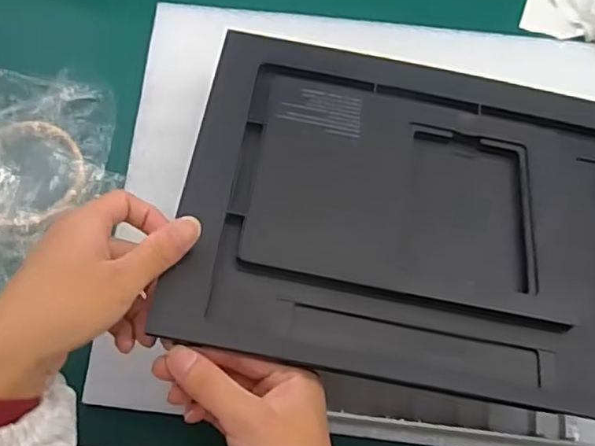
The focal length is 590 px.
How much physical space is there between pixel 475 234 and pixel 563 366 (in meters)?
0.093

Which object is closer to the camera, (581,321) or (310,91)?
(581,321)

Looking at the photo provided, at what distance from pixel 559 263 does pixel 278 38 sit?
0.823 feet

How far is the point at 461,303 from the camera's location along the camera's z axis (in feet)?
1.157

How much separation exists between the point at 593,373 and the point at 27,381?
306 millimetres

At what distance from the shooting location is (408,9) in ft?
1.776

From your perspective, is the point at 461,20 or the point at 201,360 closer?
the point at 201,360

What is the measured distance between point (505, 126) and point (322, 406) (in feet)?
0.790

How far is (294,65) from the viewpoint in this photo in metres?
0.432

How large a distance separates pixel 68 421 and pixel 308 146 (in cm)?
21.9

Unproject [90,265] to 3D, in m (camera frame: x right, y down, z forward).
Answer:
(-0.103, 0.021, 0.287)

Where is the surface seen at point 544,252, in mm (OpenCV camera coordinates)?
(153, 19, 377)

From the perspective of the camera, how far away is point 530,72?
47.2cm

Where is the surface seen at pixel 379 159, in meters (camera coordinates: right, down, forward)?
(0.053, -0.040, 0.394)

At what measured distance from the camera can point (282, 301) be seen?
13.14 inches

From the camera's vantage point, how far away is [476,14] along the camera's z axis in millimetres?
534

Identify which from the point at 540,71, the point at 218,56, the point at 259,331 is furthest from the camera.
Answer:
the point at 540,71

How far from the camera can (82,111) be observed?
1.505ft

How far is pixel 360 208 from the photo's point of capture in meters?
0.369

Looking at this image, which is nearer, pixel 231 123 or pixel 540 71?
pixel 231 123

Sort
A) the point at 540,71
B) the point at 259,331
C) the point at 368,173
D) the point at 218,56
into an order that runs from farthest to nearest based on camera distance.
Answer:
the point at 540,71
the point at 218,56
the point at 368,173
the point at 259,331

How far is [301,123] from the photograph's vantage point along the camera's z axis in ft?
1.310

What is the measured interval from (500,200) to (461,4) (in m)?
0.226
